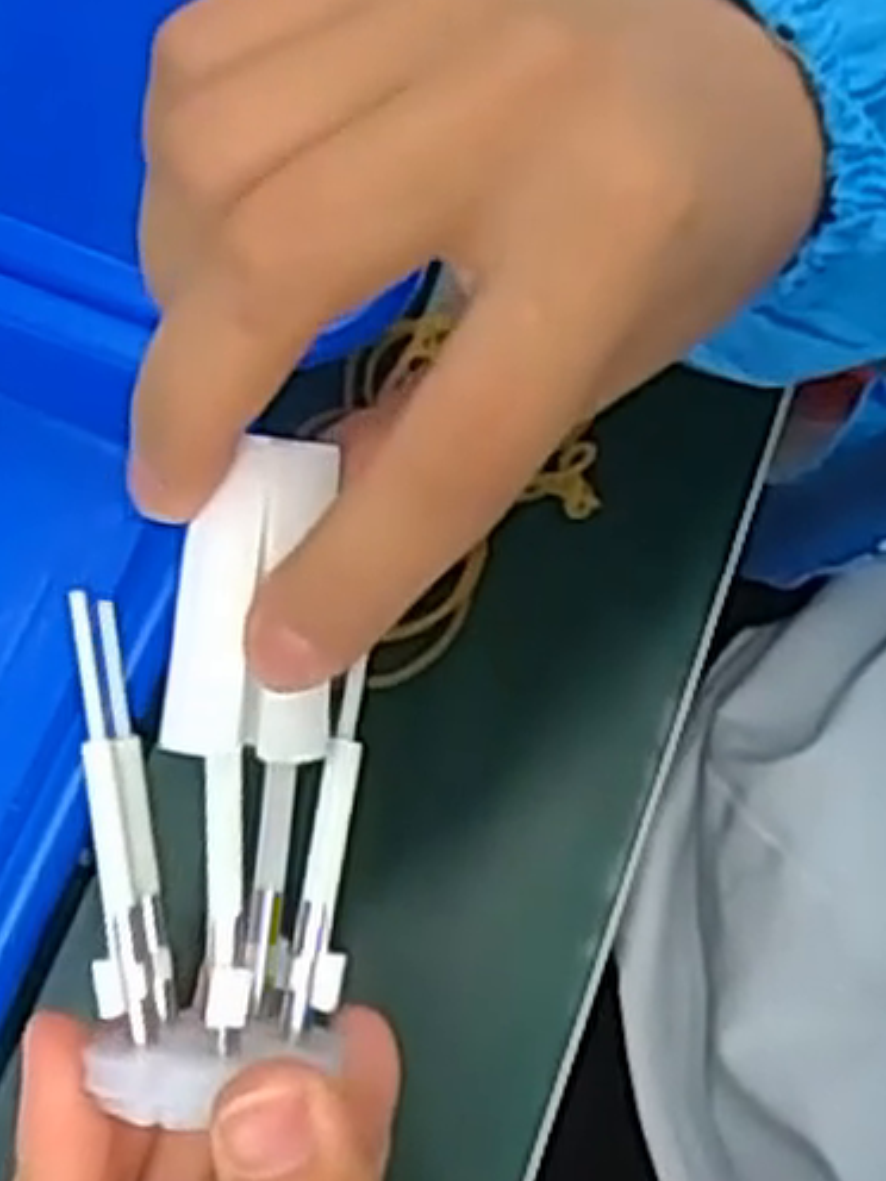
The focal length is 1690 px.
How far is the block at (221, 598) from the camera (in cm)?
23.7
